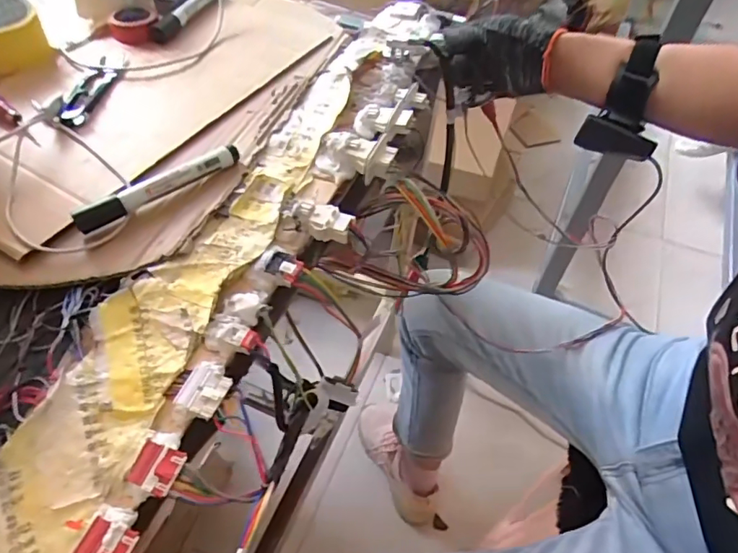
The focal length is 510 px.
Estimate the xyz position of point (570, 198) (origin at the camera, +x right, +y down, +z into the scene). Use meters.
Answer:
(0.513, -0.200, 1.308)

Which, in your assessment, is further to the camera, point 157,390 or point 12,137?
point 12,137

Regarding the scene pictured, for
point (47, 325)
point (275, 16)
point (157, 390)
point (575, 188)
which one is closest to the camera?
point (157, 390)

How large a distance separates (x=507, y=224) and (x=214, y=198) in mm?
1090

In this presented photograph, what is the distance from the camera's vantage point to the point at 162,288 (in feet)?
1.149

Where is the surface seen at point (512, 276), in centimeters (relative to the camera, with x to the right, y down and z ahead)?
(39.4, -0.1, 140.8)

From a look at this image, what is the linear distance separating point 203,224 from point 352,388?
0.706 feet

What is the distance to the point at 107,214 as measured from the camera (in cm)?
37.2

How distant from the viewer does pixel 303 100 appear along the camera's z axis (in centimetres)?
48.9

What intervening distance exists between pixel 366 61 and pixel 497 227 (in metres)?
0.922

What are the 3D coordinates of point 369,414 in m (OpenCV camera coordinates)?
(0.001, 0.291, 1.082)

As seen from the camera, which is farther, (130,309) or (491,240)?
(491,240)

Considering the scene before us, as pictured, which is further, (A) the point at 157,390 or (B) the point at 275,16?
(B) the point at 275,16

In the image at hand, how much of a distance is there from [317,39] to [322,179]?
0.747 feet

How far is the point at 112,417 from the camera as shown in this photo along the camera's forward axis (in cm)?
29.6

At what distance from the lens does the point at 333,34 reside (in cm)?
56.9

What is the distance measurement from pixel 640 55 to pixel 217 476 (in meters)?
0.975

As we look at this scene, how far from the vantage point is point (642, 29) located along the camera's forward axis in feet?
6.739

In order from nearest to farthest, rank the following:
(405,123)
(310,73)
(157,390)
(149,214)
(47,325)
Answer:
(157,390) < (47,325) < (149,214) < (405,123) < (310,73)

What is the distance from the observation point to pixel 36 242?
1.179 ft

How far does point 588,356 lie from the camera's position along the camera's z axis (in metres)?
0.602

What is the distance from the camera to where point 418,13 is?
2.014 ft

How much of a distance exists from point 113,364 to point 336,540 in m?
0.785
